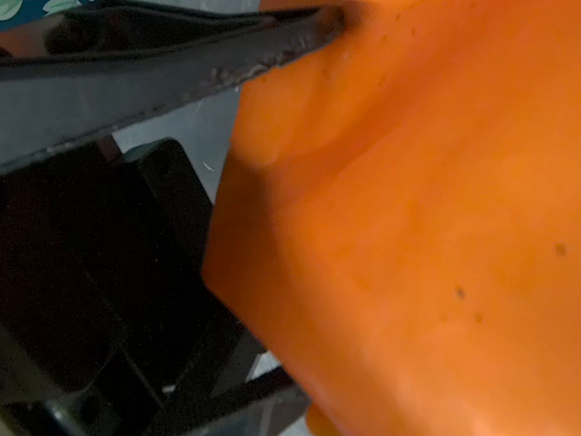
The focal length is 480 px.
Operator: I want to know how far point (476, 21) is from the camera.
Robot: 6.0cm
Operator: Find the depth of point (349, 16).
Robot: 9.1cm
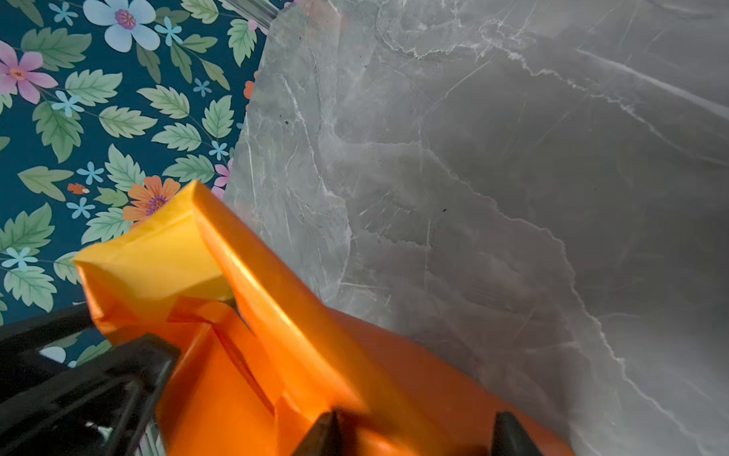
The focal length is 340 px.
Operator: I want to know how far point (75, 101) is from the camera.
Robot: 57.7cm
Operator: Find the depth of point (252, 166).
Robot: 56.0cm
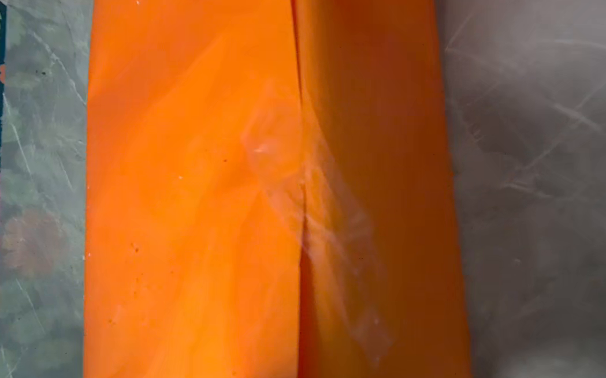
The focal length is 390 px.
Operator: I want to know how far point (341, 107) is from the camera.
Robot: 9.8cm
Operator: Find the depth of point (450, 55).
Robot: 14.7cm
